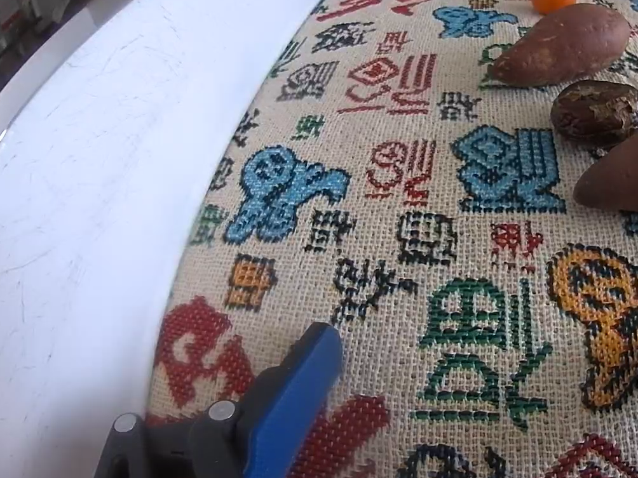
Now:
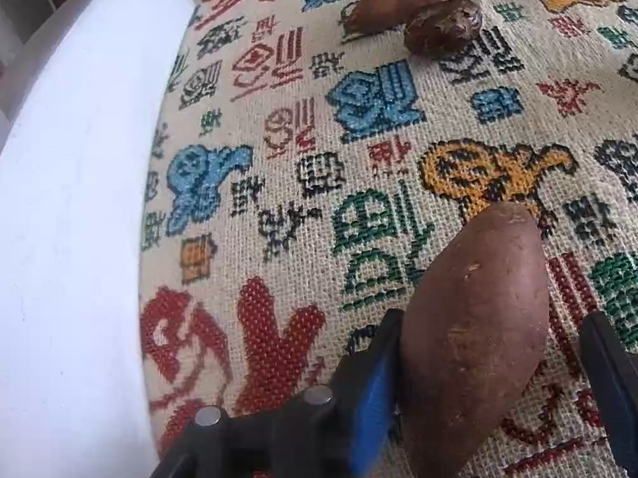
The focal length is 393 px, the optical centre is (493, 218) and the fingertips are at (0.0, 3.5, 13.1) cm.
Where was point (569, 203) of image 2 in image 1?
out of view
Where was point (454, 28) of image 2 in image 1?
[611, 119]
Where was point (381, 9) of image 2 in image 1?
[535, 64]
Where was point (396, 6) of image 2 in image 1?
[552, 66]
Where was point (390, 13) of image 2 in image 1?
[544, 72]
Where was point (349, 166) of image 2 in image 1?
[463, 241]
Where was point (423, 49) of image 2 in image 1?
[568, 132]
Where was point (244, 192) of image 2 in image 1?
[327, 226]
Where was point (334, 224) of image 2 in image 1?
[430, 308]
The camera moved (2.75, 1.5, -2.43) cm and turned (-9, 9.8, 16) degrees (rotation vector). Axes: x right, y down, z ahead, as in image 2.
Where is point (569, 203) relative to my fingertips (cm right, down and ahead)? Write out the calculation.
Match in image 1: out of view, so can't triangulate
Depth by eye ≈ 14.7 cm
Right of the camera = (x - centre x) × depth / focal length = (569 - 493) × 14.7 / 393 = 2.8 cm
Down from the camera = (y - centre y) × depth / focal length = (203 - 218) × 14.7 / 393 = -0.6 cm
Offset = (right, down, depth) - fingertips = (2.8, -0.6, 14.7) - (0.0, 3.5, 13.1) = (2.8, -4.1, 1.6) cm
Between the fingers? no
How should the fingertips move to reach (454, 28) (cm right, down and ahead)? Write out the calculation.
Match in image 1: (611, 119)
Lens distortion: too large to triangulate
Depth by eye ≈ 16.7 cm
Right of the camera ≈ -1.8 cm
Down from the camera ≈ -8.9 cm
Offset = (right, down, depth) - fingertips = (-1.8, -8.9, 16.7) - (0.0, 3.5, 13.1) = (-1.8, -12.4, 3.6) cm
Between the fingers? no
